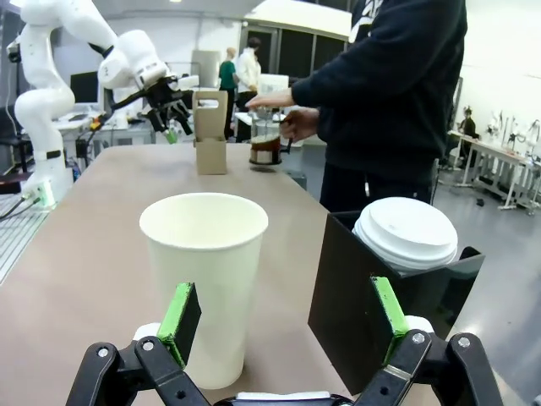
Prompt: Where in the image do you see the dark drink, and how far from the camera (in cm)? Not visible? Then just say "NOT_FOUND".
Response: column 265, row 154, 90.9 centimeters

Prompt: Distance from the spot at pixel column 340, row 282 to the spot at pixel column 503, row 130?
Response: About 619.8 centimeters

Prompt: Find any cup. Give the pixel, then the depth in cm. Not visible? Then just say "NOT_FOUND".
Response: column 203, row 279, 18.1 centimeters

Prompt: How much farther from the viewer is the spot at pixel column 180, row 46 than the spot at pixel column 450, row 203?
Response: About 201.6 centimeters

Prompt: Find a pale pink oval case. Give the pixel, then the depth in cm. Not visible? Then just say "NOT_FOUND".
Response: NOT_FOUND

